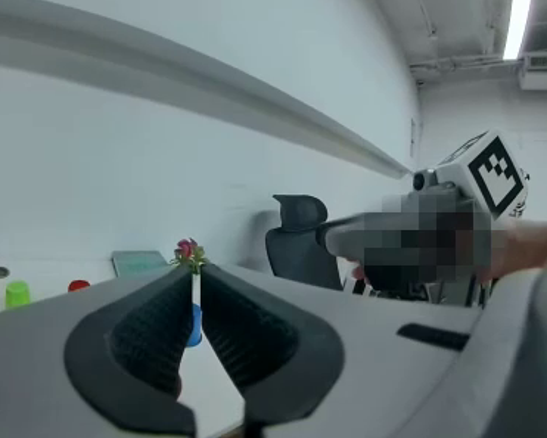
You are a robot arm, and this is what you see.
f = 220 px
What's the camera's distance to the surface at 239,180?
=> ~97.3 centimeters
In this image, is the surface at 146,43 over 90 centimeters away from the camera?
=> no
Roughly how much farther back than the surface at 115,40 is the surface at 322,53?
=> ~63.3 centimeters
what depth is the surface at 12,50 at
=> ~20.1 centimeters
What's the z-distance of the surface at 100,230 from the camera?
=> ~57.9 centimeters
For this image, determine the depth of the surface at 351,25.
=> ~130.7 centimeters
